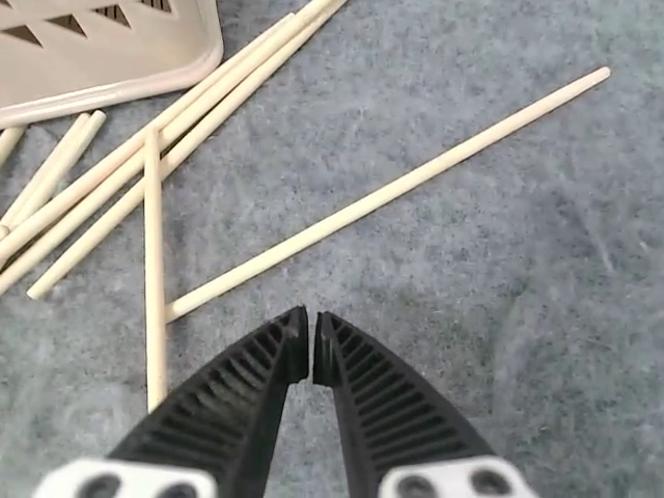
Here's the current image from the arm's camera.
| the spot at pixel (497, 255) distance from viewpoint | 16.0 centimeters |
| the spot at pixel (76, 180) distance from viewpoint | 18.1 centimeters |
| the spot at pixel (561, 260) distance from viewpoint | 15.8 centimeters |
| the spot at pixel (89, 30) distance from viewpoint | 17.0 centimeters |
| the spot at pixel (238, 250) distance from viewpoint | 16.7 centimeters |
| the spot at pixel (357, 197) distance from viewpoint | 17.2 centimeters |
